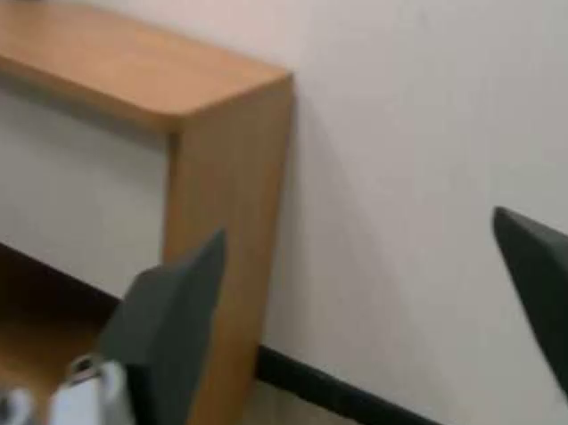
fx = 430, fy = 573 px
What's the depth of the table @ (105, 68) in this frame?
462mm.
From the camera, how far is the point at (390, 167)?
667mm.
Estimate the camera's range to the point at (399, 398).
756mm.
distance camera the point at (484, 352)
682mm.
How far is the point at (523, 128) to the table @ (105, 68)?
540mm.
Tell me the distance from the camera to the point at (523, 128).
586mm.
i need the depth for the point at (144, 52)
562mm.
